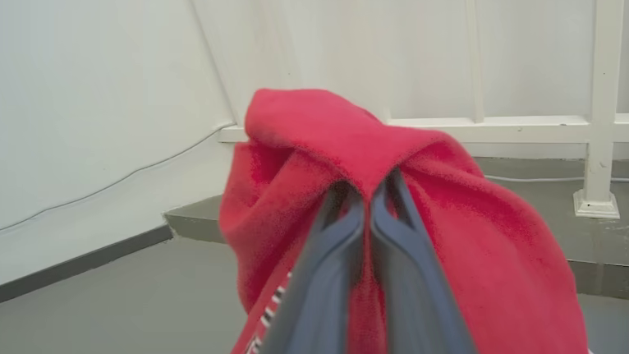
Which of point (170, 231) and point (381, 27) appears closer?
point (381, 27)

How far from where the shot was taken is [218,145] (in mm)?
1063

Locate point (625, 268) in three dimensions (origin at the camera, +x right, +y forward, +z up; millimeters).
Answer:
(480, 589, -145)

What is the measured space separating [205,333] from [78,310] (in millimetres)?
364

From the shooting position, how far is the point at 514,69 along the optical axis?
85.4 centimetres

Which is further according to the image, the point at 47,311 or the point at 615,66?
the point at 47,311

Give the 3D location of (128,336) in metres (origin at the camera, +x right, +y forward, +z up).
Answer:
(-0.372, 0.870, -0.319)

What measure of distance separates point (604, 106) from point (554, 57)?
0.836 feet

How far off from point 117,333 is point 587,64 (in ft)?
3.69

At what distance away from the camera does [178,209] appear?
111.3cm

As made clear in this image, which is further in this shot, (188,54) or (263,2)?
(188,54)

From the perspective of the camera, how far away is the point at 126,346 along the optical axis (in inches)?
33.44

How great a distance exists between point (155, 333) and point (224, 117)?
499mm

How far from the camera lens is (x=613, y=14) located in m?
0.53

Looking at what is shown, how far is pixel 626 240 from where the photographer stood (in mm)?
627

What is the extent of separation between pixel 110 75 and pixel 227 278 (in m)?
0.52

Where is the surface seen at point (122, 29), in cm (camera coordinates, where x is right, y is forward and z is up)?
(-41.7, 88.1, 32.0)

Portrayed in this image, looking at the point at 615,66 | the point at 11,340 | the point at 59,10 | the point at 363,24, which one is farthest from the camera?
the point at 11,340

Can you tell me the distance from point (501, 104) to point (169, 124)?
800 mm

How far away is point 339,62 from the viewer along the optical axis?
1.05m

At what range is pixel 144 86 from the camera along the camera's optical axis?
3.102ft

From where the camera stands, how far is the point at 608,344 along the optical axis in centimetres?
56.8

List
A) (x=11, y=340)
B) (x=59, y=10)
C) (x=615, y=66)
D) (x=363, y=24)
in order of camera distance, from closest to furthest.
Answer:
1. (x=615, y=66)
2. (x=363, y=24)
3. (x=59, y=10)
4. (x=11, y=340)
